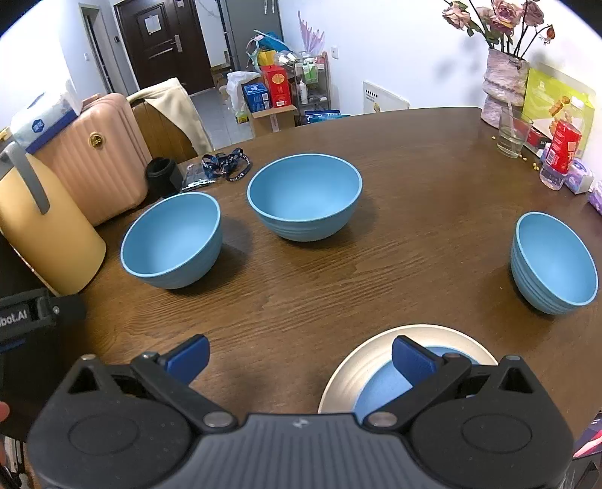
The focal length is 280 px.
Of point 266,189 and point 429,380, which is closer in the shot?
point 429,380

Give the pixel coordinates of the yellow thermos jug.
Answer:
[49,233]

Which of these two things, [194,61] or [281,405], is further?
[194,61]

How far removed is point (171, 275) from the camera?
0.293m

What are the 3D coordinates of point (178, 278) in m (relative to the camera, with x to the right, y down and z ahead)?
(-0.145, 0.008, 0.305)

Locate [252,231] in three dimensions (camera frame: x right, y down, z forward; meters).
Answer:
(-0.075, -0.060, 0.410)

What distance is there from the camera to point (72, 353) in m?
0.310

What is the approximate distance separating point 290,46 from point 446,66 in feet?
6.659

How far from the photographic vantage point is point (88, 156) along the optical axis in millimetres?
360

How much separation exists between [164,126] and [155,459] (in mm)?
777

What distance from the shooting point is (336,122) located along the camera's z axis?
0.612m

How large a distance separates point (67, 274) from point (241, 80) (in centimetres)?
202.6

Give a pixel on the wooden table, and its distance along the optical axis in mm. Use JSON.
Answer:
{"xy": [376, 233], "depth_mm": 379}

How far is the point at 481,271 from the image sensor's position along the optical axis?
322 millimetres

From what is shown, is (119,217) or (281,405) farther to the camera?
(119,217)

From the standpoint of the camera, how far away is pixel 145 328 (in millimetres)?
327

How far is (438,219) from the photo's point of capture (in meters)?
0.385

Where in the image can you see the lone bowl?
(555, 263)

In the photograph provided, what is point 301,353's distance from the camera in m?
0.291

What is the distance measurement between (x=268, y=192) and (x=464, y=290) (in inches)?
11.92
